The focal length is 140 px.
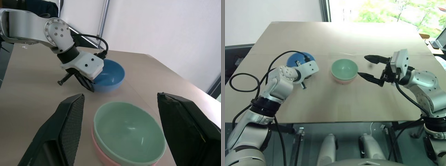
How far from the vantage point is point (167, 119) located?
0.275 feet

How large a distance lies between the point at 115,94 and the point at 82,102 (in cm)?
33.1

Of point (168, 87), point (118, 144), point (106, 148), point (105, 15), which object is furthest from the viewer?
point (105, 15)

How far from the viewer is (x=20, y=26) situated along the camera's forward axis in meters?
0.235

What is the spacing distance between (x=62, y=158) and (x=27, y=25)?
9.99 inches

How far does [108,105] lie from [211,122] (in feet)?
0.730

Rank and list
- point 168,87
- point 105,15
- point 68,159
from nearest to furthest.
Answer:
point 68,159 → point 168,87 → point 105,15

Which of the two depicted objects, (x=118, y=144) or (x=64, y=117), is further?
(x=118, y=144)

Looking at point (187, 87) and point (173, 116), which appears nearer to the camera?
point (173, 116)

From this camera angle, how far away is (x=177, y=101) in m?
0.077

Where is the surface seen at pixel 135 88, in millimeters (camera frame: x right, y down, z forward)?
(99, 20, 498)

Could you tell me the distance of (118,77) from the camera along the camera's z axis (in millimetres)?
452

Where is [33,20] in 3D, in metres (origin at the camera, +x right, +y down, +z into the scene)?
(-0.135, -0.112, 0.241)

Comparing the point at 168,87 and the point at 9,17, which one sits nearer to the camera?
the point at 9,17

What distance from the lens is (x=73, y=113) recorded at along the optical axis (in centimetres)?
7.5

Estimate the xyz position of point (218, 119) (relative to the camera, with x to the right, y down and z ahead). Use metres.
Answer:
(0.398, 0.133, 0.490)

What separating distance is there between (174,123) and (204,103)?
0.628 meters

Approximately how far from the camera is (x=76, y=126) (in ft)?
0.268

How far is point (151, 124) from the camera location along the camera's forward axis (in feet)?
0.938

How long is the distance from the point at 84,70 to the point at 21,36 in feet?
0.419

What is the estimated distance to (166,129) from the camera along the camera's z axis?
3.39 inches

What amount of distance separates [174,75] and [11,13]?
0.726m

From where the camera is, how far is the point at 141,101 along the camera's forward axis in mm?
438
